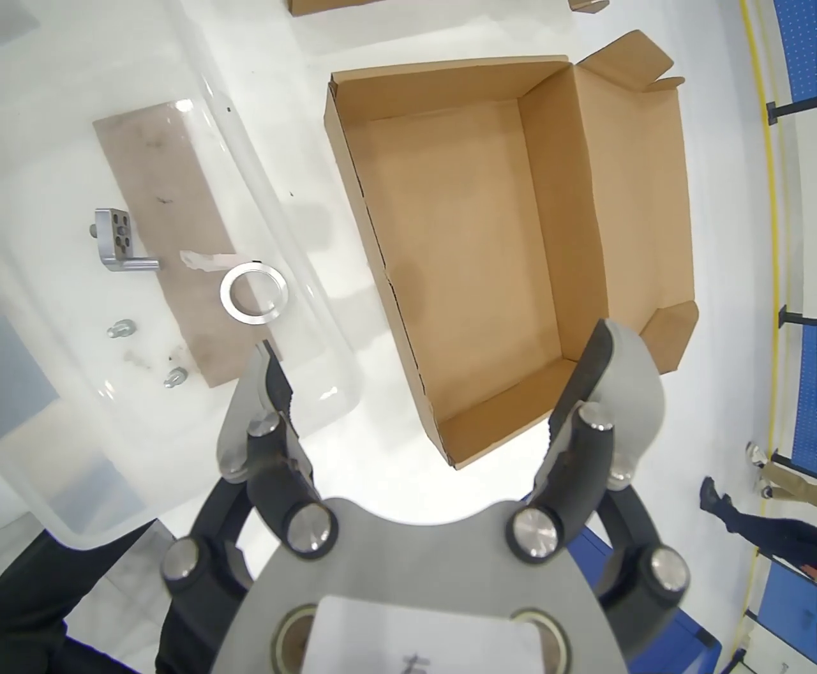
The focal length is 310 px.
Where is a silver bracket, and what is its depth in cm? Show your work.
Location: (112, 228)
Endpoints: (100, 256), (132, 236)
Size in pixels = √((132 - 100)² + (256 - 236)²) = 38 px
Real size ≈ 2.5 cm
Distance from the camera = focal length · real size / size in pixels = 310 · 2.5 / 38 = 20.4 cm
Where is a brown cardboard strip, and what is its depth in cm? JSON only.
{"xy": [149, 150], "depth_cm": 20.6}
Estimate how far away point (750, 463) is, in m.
2.453
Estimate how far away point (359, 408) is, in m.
0.304
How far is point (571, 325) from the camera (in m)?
0.366
